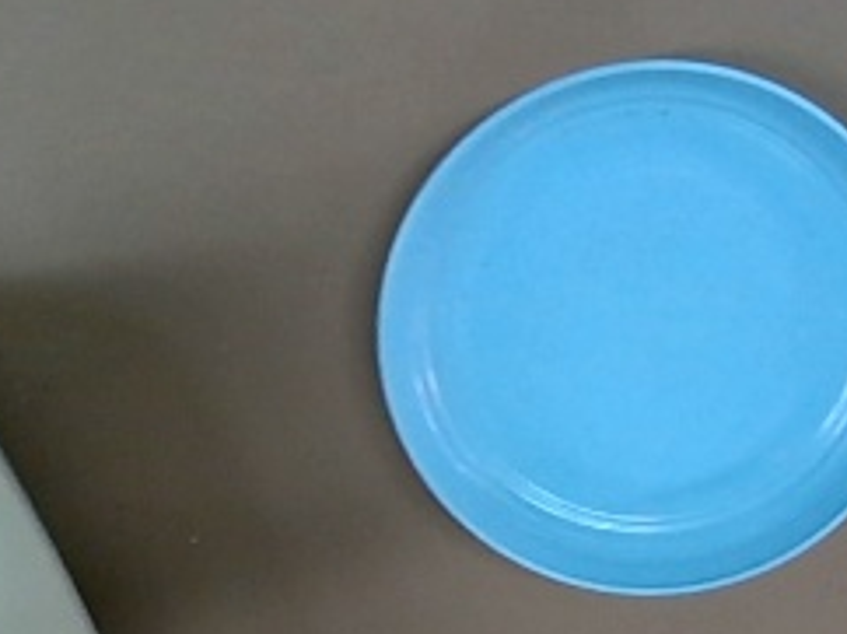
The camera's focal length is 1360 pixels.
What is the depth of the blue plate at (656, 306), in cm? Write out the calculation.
Physical size ≈ 19.9 cm
Edges: (508, 106), (803, 549)
Size in the image = √((803 − 508)² + (549 − 106)²) = 532 px
Depth = focal length × physical size ÷ size in the image = 1360 × 19.9 ÷ 532 = 50.9 cm
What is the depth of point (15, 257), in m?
0.48
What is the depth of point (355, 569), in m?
0.53
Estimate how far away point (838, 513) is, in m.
0.52
